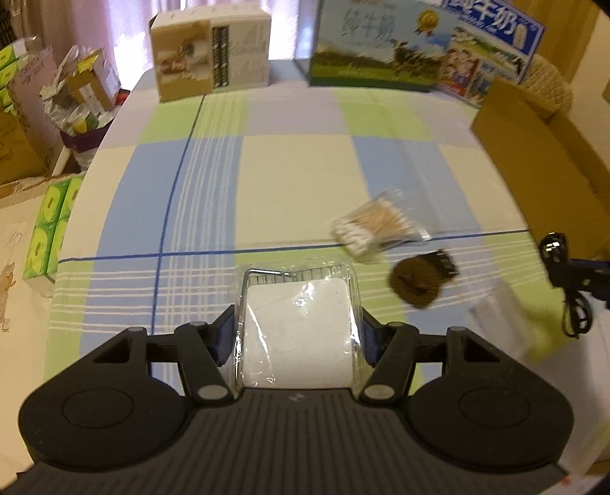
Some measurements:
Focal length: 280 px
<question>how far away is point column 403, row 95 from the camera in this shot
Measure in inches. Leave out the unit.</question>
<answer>18.6</answer>
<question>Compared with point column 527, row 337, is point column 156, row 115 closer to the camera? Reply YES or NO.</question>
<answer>NO</answer>
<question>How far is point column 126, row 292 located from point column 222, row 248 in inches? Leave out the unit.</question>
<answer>4.0</answer>
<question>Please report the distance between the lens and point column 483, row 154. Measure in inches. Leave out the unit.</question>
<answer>15.9</answer>
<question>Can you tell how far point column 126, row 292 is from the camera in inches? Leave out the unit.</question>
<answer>8.8</answer>
